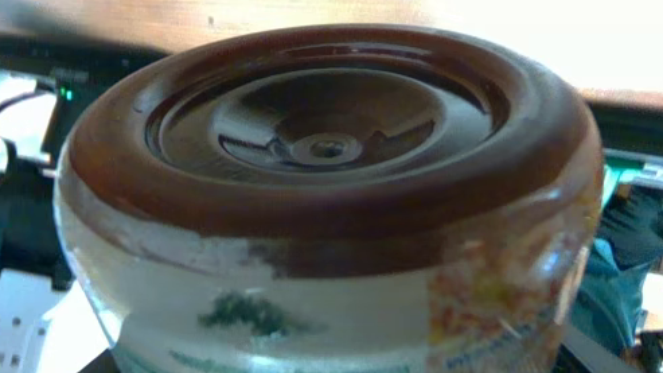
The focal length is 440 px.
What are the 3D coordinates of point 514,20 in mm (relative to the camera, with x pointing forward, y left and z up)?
(141, -60, 55)

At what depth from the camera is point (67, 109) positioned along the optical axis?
33.9 cm

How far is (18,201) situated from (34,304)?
0.265ft

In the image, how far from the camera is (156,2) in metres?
0.205

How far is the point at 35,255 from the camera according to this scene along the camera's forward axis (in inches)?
12.97

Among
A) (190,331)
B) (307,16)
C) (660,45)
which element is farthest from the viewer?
(307,16)

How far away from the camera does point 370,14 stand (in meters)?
0.162

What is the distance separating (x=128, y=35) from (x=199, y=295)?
273 mm

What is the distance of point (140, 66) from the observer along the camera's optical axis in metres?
0.321

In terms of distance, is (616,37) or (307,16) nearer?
(616,37)

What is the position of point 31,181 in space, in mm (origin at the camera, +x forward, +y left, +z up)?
(330, 229, 4)

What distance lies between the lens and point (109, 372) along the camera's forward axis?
0.206ft

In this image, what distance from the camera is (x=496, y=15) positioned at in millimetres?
140

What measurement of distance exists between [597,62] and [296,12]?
116 mm

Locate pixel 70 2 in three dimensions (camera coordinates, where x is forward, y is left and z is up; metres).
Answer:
(0.235, 0.145, 0.102)

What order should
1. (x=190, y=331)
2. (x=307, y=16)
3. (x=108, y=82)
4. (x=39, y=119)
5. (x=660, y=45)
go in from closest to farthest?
(x=190, y=331) → (x=660, y=45) → (x=307, y=16) → (x=108, y=82) → (x=39, y=119)

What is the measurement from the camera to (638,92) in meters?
0.169

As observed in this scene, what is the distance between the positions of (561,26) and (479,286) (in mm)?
123

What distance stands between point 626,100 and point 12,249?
1.299ft

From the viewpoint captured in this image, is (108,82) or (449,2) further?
(108,82)

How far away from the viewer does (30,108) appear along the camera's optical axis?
0.375 metres

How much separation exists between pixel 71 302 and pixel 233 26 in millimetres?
267

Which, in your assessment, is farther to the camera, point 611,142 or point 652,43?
point 611,142
